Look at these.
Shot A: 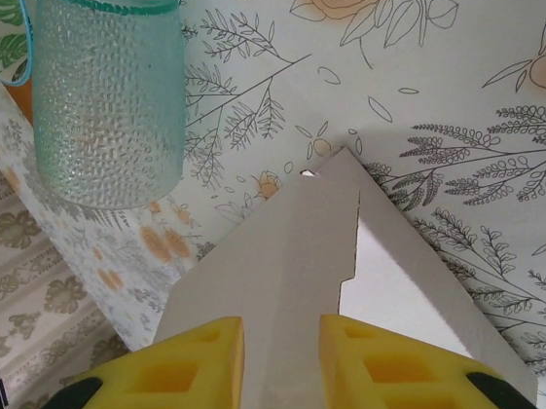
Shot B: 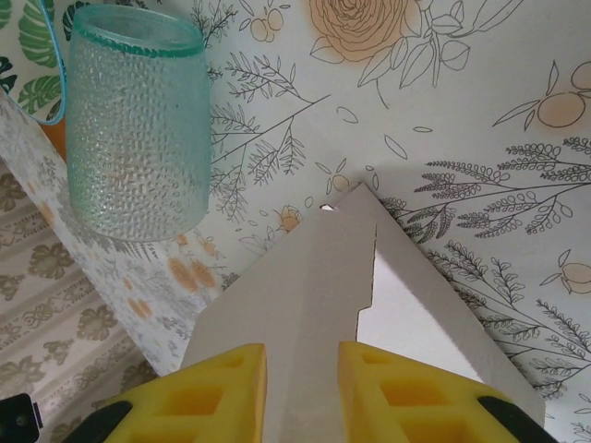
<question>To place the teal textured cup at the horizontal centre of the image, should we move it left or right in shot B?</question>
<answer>right</answer>
